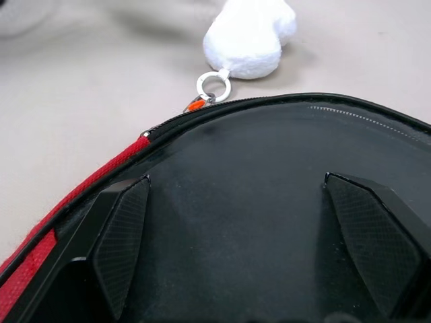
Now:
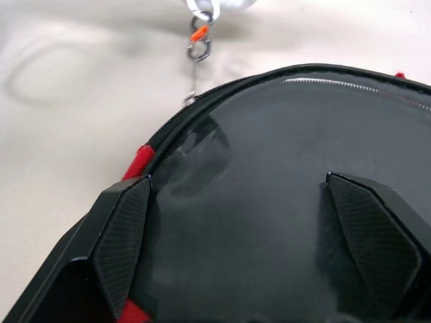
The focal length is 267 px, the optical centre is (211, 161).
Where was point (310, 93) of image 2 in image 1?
[317, 141]
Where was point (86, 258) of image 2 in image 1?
on the gripper
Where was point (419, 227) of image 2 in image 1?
on the gripper
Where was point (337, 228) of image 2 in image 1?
on the gripper
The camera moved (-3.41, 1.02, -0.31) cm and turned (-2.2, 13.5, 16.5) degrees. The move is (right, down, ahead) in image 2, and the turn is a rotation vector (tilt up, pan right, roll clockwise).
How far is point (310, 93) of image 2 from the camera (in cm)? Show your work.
Same point in image 1: (317, 141)
Lens distortion: small
With the camera's turn undone = (317, 141) rotated by (2.2, -13.5, -16.5) degrees = (240, 113)
Shift in x = 240 - 310 = -70 px
Pixels from centre = 240 - 211 = 29 px
Depth = (focal length * move right - pixels from centre * move ahead) / shift = (267 * (-3.41) - 29 * (-0.31)) / (-70) = (-910.47 - (-8.99)) / (-70) = -901.48 / (-70) = 12.9 cm
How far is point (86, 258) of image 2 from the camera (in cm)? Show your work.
Same point in image 1: it moves with the camera, so can't triangulate
Depth ~ 5.7 cm
